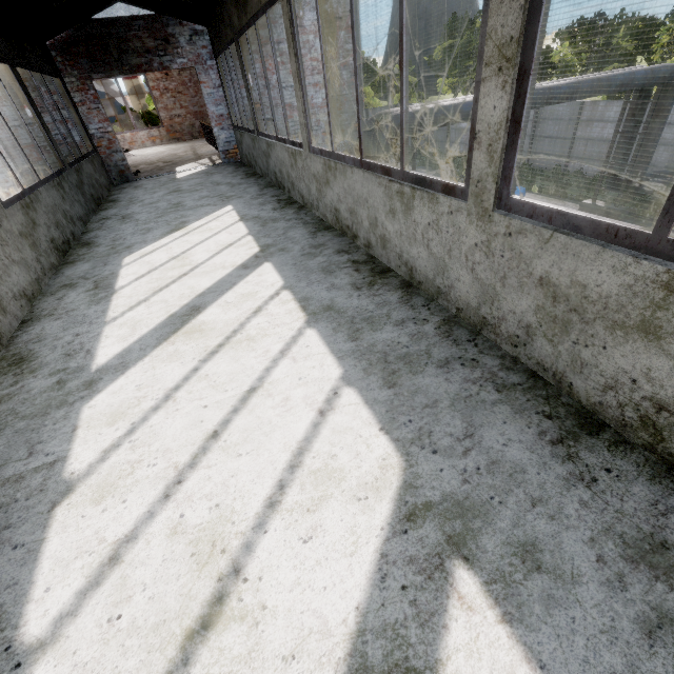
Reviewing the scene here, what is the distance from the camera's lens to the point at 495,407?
1.80 meters

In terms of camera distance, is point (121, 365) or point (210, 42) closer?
point (121, 365)

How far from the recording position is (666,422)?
4.58 ft

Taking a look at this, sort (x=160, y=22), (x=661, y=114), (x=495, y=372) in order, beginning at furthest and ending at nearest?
(x=661, y=114) > (x=160, y=22) > (x=495, y=372)

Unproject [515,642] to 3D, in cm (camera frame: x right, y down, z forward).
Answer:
(57, 97, 107)

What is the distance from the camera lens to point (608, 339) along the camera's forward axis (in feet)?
4.95

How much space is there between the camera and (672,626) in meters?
1.06

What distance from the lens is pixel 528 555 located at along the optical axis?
125cm

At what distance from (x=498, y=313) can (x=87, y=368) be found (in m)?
2.92

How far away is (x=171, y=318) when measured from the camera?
9.72 ft

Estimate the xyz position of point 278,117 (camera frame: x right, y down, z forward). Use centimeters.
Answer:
(-167, -629, 965)

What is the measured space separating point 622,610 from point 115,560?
6.18ft

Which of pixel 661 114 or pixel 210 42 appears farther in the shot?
pixel 661 114

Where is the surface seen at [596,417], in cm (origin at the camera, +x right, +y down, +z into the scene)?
(129, 40, 168)

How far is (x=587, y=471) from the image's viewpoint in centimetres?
147

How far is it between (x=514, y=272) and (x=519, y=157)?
0.57m

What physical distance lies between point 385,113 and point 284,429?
10.4 metres

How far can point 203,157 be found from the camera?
37.0 ft

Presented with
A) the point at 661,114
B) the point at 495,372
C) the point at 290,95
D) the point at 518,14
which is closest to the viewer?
the point at 518,14

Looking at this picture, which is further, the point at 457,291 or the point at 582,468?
the point at 457,291

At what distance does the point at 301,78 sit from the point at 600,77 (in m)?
12.3

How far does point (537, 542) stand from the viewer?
128 centimetres

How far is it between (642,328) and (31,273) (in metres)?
5.21
